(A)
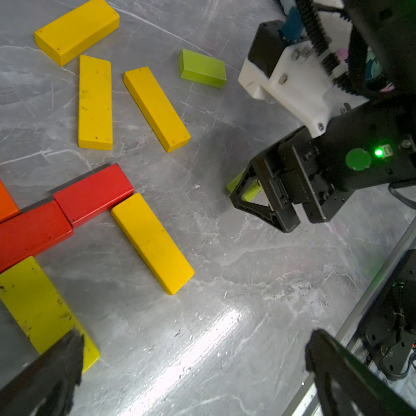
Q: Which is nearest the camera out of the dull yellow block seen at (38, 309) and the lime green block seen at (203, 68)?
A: dull yellow block
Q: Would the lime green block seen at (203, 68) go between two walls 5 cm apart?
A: yes
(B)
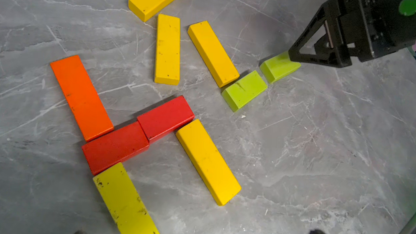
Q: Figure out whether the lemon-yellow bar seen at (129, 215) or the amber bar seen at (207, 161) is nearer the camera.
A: lemon-yellow bar
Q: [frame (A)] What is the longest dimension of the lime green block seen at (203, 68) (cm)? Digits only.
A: 6.3
